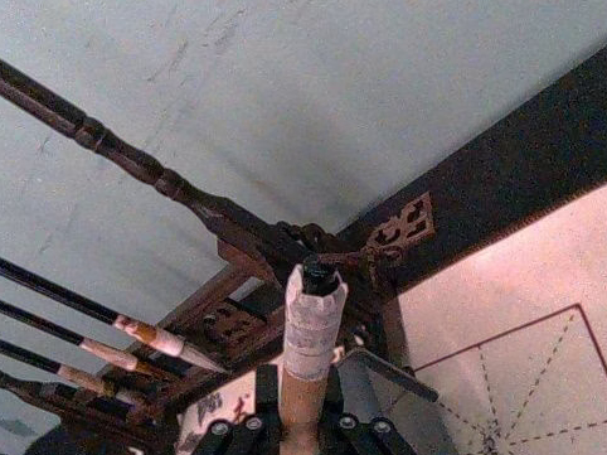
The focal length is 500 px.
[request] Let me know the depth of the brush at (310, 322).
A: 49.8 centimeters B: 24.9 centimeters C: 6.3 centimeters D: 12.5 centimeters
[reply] D
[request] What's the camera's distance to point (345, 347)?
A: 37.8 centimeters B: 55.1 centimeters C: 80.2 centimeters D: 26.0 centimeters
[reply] D
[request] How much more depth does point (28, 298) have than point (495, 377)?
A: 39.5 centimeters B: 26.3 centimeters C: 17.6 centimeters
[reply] B
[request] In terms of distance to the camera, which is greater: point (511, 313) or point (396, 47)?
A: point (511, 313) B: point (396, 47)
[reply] B
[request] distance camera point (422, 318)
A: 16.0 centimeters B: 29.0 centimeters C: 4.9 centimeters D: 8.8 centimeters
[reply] B
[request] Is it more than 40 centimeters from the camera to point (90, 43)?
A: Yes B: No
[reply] B
